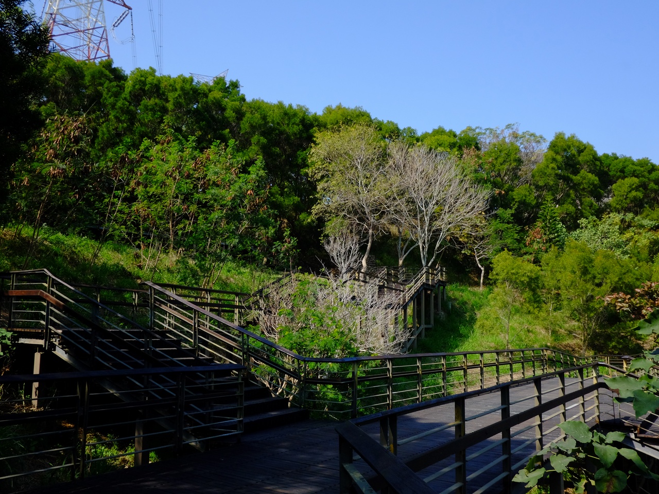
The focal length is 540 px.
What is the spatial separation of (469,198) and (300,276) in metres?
18.9

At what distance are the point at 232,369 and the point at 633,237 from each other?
3753 centimetres

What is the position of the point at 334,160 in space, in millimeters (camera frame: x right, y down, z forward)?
(271, -4823, 30050)

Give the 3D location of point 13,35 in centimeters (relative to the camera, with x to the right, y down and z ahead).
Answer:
(-397, -266, 670)

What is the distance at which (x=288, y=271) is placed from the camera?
20.9 m

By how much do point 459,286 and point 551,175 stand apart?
13.2 m

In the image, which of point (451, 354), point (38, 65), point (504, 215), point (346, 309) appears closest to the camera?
point (38, 65)

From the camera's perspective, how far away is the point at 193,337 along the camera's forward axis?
9.54 meters

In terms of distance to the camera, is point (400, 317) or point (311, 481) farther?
point (400, 317)

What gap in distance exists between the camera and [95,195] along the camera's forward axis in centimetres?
1386

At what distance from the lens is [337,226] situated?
2943 centimetres

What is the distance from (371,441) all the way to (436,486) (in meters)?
3.15

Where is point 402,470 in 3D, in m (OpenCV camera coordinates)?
(0.30, 0.90, 2.18)

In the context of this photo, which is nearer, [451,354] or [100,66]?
[451,354]

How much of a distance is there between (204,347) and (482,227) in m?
26.6

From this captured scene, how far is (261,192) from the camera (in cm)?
1628

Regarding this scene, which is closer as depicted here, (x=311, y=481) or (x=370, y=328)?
(x=311, y=481)

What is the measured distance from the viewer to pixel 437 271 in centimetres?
2995

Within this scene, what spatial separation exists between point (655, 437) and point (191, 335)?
833 centimetres

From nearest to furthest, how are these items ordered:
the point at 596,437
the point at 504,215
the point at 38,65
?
1. the point at 596,437
2. the point at 38,65
3. the point at 504,215

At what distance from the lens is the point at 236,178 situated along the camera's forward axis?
50.8 feet

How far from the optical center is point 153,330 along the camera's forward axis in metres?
9.42

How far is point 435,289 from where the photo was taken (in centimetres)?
2920
